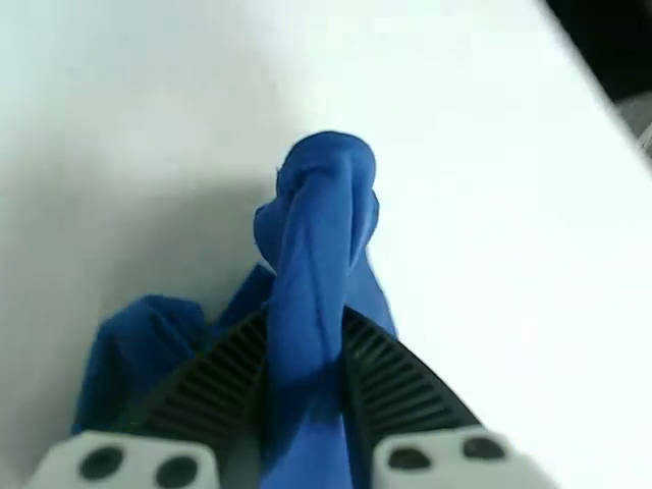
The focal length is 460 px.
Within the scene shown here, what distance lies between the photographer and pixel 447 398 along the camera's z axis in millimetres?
93

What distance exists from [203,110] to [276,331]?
0.559 feet

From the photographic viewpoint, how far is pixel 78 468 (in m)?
0.071

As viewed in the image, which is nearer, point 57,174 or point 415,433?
point 415,433

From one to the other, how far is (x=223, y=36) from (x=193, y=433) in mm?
223

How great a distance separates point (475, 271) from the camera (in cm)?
28.3

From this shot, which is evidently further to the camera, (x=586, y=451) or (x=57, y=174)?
(x=586, y=451)

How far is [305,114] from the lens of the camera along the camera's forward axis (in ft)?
0.848

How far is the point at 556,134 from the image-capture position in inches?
11.74

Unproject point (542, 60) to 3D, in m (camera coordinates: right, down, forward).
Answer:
(0.133, -0.119, 0.297)

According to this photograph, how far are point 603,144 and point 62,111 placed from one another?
0.323 meters

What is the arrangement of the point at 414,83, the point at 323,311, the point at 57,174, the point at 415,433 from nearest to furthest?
the point at 415,433, the point at 323,311, the point at 57,174, the point at 414,83

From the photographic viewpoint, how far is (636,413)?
0.309m

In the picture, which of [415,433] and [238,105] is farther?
[238,105]

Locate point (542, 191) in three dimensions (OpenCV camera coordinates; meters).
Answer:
(0.132, -0.034, 0.295)

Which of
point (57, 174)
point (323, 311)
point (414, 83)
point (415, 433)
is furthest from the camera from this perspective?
point (414, 83)

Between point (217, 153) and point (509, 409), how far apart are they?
0.232m

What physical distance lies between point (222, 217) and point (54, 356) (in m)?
0.106

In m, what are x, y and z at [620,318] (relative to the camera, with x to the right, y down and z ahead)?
(0.190, 0.049, 0.308)

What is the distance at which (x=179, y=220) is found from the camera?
241 mm

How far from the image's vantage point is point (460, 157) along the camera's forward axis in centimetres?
28.2

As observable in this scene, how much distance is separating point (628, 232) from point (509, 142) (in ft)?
0.348

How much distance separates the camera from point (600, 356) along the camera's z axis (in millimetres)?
304
